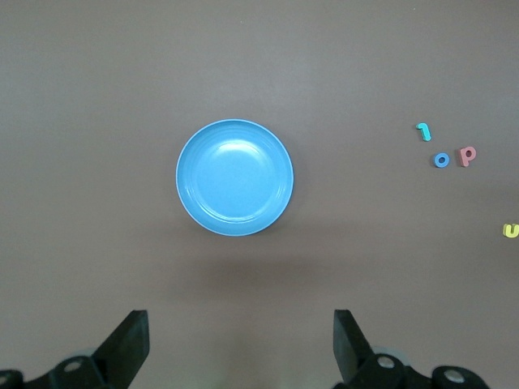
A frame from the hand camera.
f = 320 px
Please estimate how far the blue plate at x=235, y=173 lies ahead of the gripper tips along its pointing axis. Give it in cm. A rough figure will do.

Looks like 39cm.

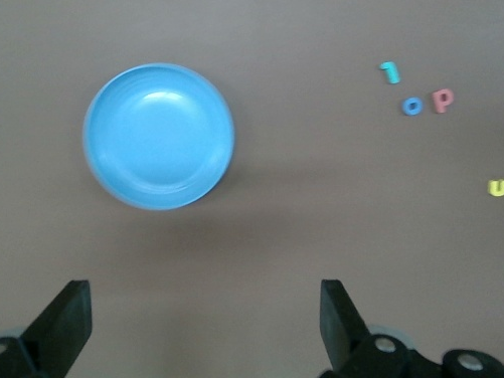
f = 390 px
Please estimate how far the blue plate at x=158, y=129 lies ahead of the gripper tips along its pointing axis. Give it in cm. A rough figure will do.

Looks like 38cm.

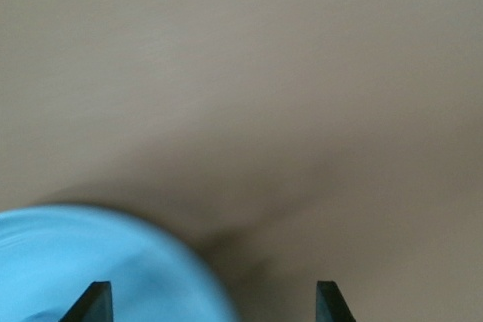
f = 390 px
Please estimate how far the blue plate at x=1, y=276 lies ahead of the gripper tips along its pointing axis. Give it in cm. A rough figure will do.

Looks like 4cm.

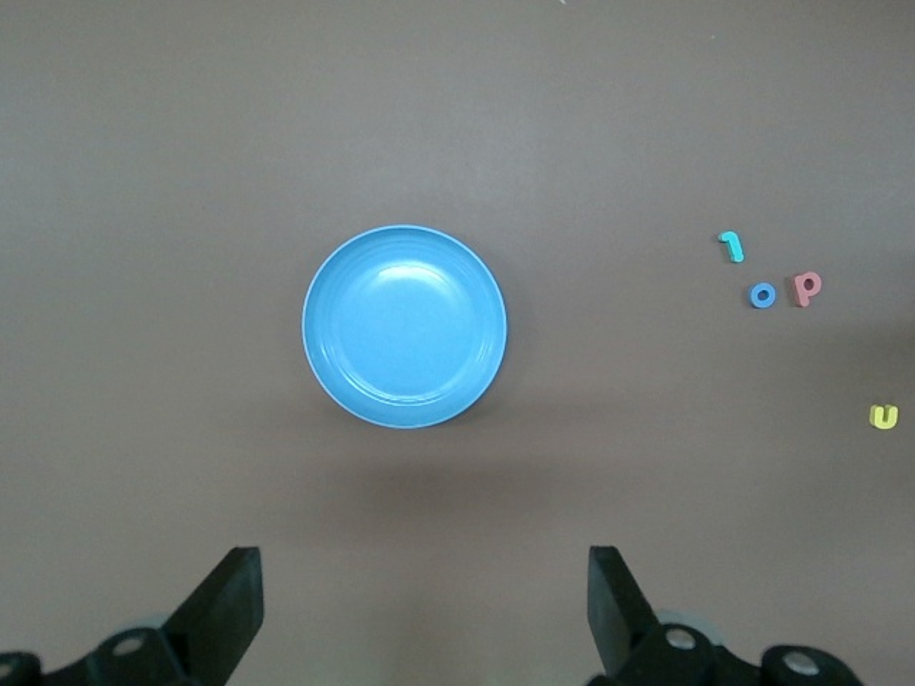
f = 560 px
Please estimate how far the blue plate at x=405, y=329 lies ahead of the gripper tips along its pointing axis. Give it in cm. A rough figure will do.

Looks like 39cm.

